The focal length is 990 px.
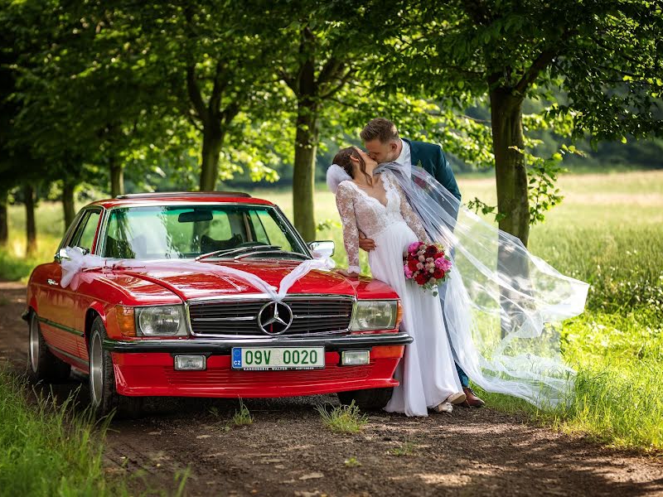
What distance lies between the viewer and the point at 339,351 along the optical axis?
6.76 meters

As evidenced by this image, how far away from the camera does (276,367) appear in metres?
6.53

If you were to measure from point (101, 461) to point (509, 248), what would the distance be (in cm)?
407

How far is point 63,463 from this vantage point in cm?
514

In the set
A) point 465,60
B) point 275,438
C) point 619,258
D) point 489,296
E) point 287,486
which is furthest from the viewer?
point 619,258

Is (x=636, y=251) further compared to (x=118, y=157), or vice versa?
(x=118, y=157)

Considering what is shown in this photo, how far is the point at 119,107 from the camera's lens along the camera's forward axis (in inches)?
786

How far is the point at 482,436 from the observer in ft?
21.1

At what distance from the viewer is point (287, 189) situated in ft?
217

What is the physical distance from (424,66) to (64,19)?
13.1 m

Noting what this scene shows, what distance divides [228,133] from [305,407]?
15.7 metres

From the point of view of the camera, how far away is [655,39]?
346 inches

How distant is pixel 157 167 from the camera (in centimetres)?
2943

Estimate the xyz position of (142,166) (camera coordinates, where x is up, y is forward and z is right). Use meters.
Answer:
(2.35, 28.27, -5.40)

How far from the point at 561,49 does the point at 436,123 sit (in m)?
7.92

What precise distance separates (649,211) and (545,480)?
75.7 feet

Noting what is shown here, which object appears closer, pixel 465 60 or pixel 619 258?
pixel 465 60

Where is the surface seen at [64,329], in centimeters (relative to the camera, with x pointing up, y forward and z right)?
(-64, 782, -211)

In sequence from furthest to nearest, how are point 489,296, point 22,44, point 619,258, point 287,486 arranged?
point 22,44, point 619,258, point 489,296, point 287,486

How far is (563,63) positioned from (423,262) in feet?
10.1

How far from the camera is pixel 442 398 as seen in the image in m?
7.34

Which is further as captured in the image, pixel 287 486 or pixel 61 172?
pixel 61 172

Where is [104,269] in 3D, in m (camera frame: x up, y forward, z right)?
(-0.16, 7.35, -1.69)
